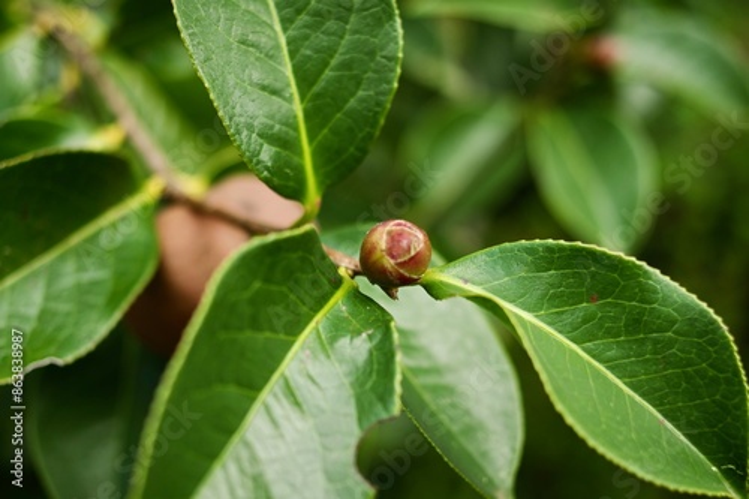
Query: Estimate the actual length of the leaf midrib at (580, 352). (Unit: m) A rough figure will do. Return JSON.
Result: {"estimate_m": 0.06}
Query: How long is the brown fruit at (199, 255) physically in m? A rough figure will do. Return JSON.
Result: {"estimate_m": 0.04}
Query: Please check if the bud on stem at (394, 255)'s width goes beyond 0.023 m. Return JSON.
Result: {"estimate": false}
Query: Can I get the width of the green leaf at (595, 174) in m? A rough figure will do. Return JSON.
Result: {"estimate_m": 0.03}
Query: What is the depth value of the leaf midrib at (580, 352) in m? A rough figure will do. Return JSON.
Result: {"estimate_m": 0.20}
